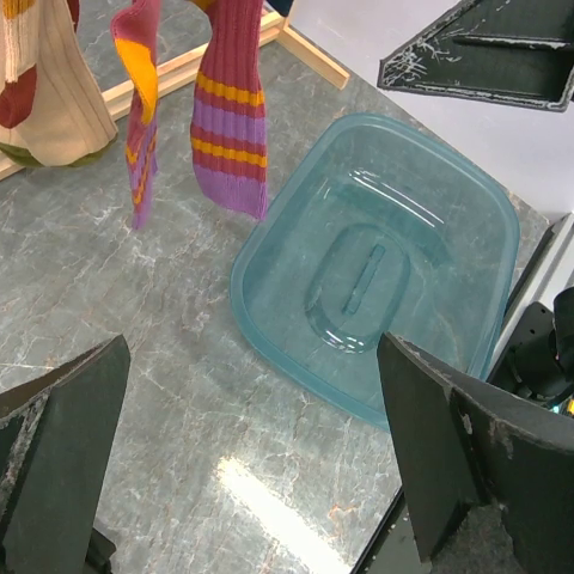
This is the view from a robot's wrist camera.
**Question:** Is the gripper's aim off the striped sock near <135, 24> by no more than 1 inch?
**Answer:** No.

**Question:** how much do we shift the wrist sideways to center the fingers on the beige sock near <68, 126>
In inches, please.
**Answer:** Left: 5.8 inches.

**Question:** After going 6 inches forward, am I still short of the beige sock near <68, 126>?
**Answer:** Yes.

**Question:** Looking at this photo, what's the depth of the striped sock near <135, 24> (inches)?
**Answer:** 9.8 inches.

